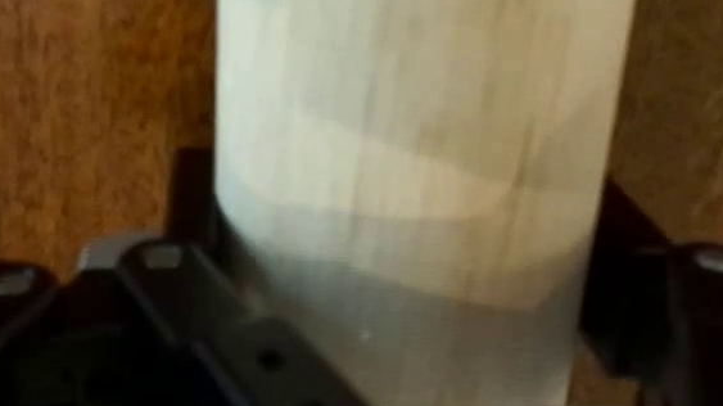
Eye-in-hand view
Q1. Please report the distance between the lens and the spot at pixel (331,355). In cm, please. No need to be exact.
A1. approximately 13cm

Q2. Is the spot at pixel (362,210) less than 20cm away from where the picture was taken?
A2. yep

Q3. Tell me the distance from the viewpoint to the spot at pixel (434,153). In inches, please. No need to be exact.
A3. approximately 5in

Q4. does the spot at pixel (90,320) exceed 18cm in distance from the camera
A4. nope

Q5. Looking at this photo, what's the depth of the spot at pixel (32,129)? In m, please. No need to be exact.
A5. approximately 0.17m

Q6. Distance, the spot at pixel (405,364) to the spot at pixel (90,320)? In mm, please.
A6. approximately 44mm

